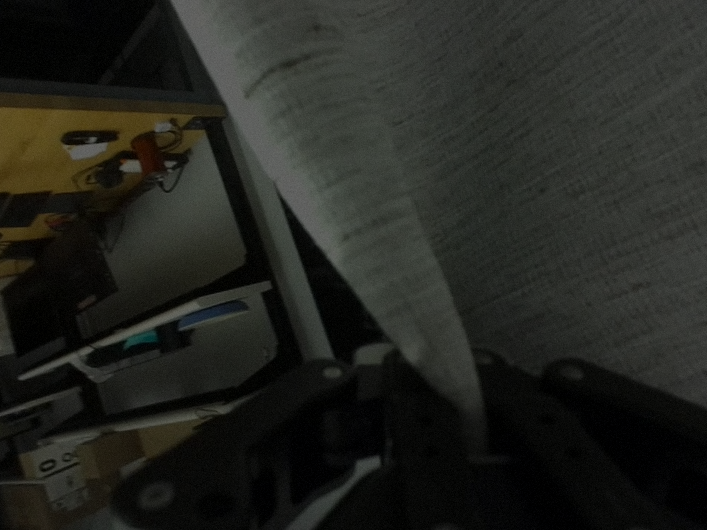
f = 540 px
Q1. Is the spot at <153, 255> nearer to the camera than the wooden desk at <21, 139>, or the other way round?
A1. the wooden desk at <21, 139>

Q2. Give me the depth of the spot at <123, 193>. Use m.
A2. about 2.40 meters

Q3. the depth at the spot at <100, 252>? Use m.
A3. about 2.13 meters

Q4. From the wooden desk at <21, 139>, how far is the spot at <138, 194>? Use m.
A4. about 0.87 meters

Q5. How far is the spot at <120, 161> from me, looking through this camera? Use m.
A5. about 1.96 meters

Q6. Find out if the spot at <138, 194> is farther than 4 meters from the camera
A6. no

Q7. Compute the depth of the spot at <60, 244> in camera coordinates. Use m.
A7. about 2.38 meters

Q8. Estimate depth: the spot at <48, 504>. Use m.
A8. about 2.55 meters

